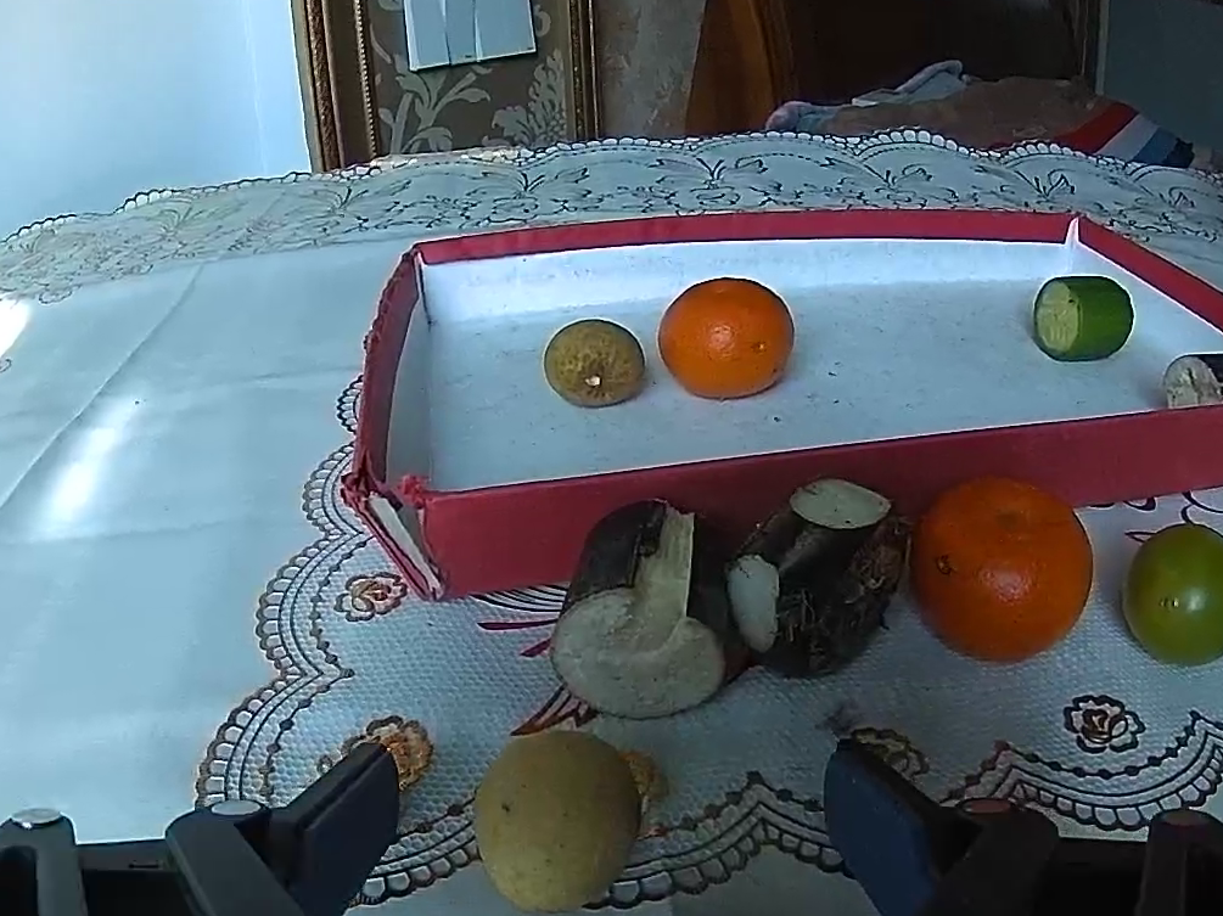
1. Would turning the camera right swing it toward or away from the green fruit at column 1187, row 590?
toward
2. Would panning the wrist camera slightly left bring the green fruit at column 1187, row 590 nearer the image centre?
no
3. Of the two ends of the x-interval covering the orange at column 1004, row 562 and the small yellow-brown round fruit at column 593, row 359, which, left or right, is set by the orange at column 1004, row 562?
right
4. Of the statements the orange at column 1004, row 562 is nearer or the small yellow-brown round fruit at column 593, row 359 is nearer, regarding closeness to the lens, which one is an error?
the small yellow-brown round fruit is nearer
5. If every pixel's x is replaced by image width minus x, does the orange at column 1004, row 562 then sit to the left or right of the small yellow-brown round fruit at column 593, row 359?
left
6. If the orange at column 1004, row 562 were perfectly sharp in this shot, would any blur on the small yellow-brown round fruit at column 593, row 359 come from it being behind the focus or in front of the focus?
behind the focus
